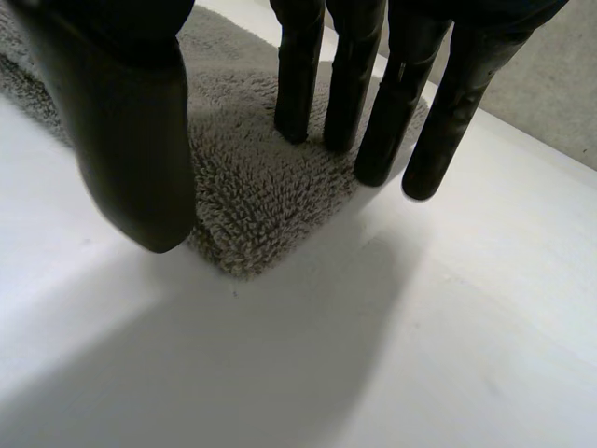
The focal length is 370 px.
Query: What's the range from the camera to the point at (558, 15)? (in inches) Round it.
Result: The depth is 21 inches.
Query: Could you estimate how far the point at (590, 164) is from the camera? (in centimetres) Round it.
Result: About 58 centimetres from the camera.
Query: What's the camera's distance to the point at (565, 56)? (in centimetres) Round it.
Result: 55 centimetres.
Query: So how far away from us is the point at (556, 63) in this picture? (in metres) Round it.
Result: Looks like 0.56 metres.
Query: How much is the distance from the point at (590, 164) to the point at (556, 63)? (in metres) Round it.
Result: 0.17 metres
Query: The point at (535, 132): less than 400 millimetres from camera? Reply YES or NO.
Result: NO
